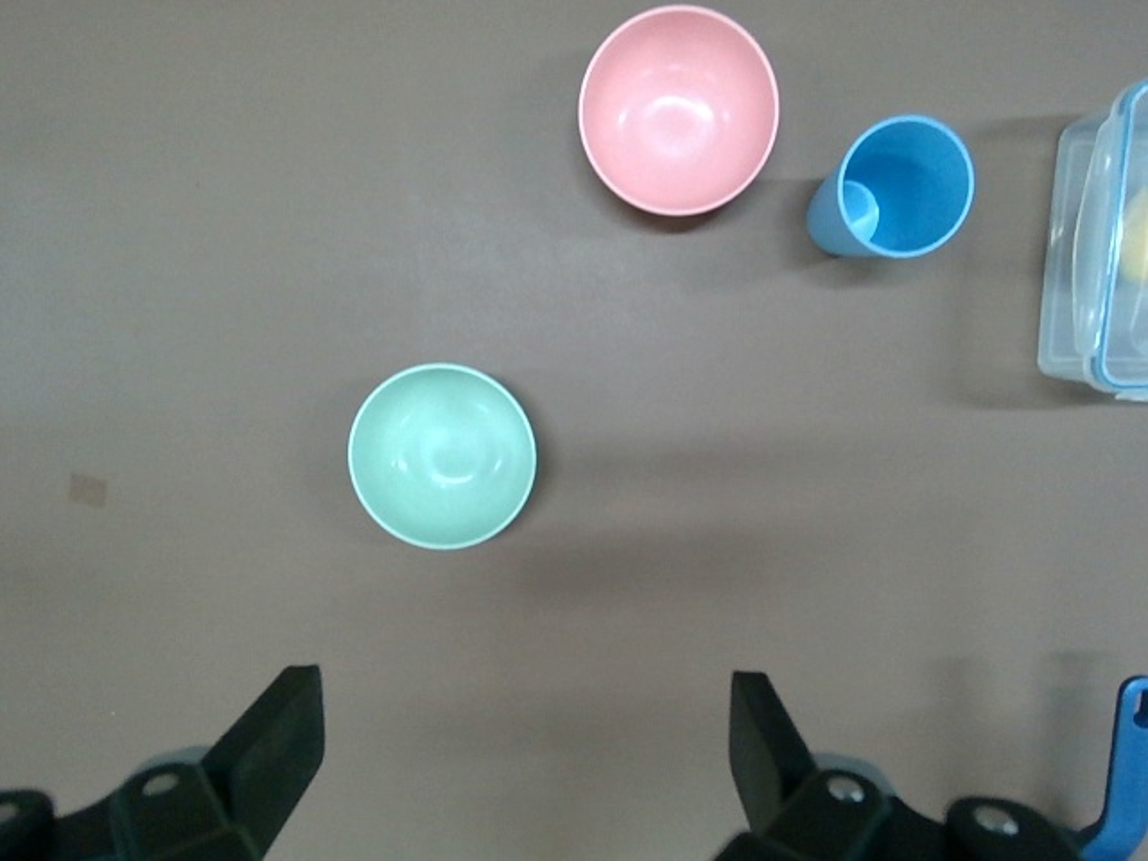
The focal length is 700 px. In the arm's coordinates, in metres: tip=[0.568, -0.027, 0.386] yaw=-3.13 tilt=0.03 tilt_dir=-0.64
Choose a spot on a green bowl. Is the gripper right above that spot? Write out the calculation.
Green bowl: at (440, 449)
Spot straight below the gripper: (570, 459)
Error right in the picture ≈ -0.102 m
Error up in the picture ≈ 0.009 m
Picture right, in the arm's axes = (cos(yaw), sin(yaw)) = (cos(-3.13), sin(-3.13)) = (-1.000, -0.012)
Picture up, in the arm's axes = (-sin(yaw), cos(yaw)) = (0.012, -1.000)
Move = error right * picture right + error up * picture up = -0.102 * (-1.000, -0.012) + 0.009 * (0.012, -1.000) = (0.102, -0.008) m
New position = tip + move = (0.568, -0.027) + (0.102, -0.008) = (0.670, -0.035) m
Distance to move = sqrt(0.102^2 + (-0.008)^2) = 0.102 m
Lined up (within 0.02 m)? 0.102 >= 0.02, so no
